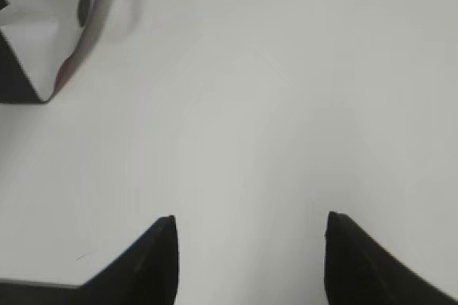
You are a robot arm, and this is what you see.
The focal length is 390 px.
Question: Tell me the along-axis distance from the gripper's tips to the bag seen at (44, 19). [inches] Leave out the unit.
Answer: 12.5

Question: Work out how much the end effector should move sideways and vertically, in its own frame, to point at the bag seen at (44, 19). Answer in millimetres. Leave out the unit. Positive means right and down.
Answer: (-199, -41)

